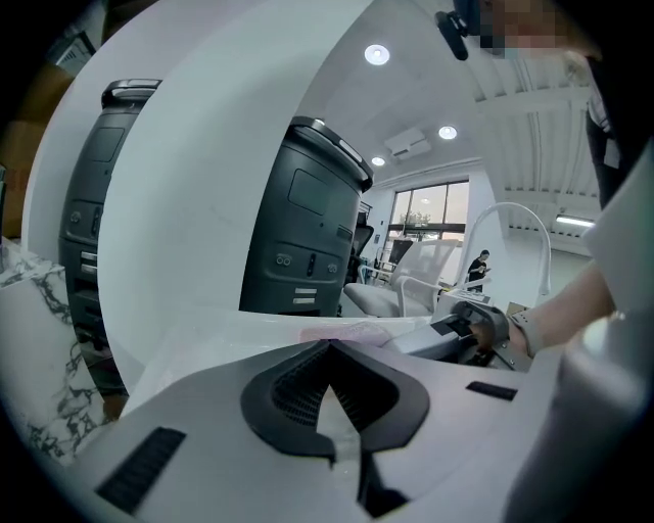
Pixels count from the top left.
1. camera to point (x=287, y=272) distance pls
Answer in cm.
52.3 cm
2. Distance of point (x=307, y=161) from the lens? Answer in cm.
48.2 cm
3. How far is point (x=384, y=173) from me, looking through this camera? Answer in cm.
588.3 cm
